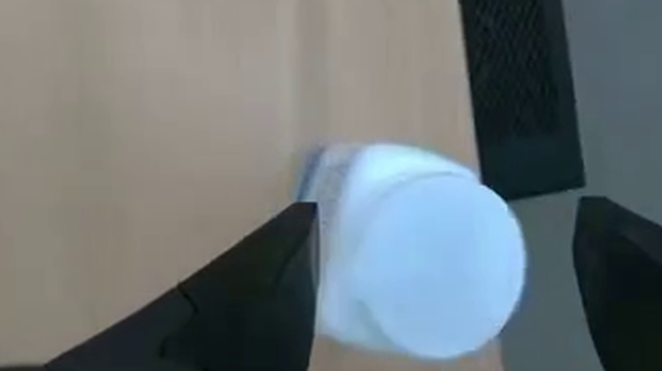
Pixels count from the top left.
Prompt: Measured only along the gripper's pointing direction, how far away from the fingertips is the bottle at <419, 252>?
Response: 3.0 centimetres

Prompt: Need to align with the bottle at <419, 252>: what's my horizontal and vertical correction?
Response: left: 0.2 centimetres, then down: 2.3 centimetres

